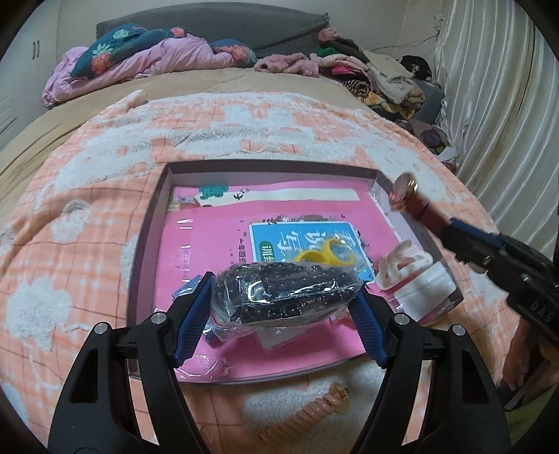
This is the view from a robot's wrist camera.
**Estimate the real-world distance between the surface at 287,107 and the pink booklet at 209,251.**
~0.514 m

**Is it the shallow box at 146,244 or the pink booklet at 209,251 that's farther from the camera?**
the pink booklet

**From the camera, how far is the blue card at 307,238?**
~0.224 m

